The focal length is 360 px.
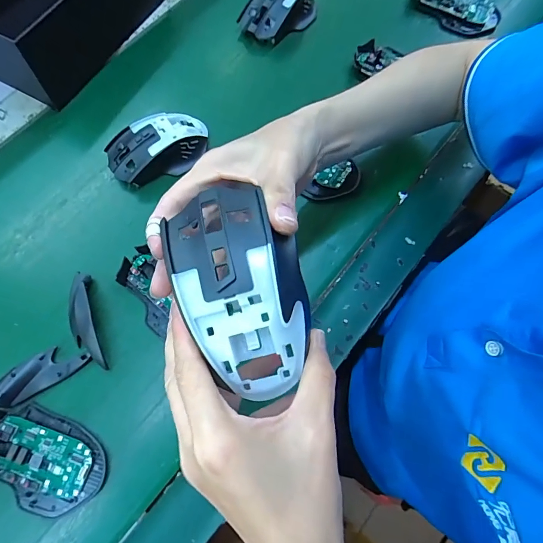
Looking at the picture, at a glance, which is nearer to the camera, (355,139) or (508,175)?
(355,139)

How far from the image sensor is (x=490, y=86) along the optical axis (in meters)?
0.32

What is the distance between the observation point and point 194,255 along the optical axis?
0.598 feet

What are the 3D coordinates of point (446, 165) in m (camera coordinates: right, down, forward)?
(0.195, -0.118, 0.433)

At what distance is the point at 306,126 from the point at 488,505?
26.0 centimetres

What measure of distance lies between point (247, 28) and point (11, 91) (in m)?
0.31

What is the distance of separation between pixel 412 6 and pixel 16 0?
504mm

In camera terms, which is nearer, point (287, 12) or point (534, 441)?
point (534, 441)

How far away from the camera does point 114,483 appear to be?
28.9cm

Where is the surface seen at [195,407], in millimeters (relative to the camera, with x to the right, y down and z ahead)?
(-36, 65, 166)

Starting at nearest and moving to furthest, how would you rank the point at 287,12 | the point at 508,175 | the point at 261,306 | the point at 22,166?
1. the point at 261,306
2. the point at 508,175
3. the point at 22,166
4. the point at 287,12

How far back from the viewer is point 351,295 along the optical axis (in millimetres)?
368

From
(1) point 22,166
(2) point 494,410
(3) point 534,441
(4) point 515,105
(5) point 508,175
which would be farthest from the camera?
(1) point 22,166

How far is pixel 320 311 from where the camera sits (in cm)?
35.9

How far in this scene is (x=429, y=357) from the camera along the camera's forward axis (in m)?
0.29

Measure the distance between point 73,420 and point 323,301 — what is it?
0.26m

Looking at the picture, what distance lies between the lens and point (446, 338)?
286mm

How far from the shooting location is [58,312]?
34.4cm

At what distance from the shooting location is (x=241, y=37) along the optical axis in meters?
0.48

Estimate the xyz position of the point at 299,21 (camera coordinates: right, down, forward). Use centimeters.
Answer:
(3.4, -32.0, 48.4)

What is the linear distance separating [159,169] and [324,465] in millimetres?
336

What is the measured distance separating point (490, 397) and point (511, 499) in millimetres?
56

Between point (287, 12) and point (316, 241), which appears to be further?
point (287, 12)
